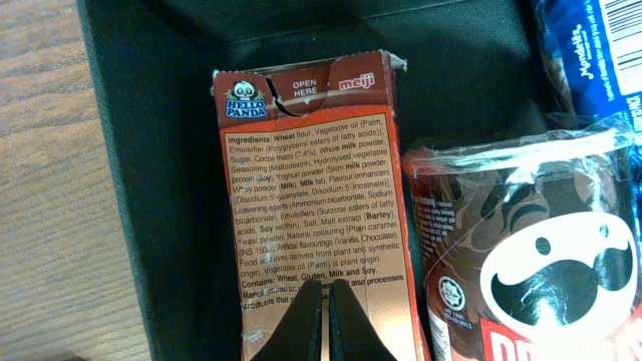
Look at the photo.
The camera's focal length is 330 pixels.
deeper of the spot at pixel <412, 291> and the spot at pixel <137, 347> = spot at pixel <137, 347>
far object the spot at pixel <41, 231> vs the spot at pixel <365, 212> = spot at pixel <41, 231>
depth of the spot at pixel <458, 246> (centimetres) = 9.4
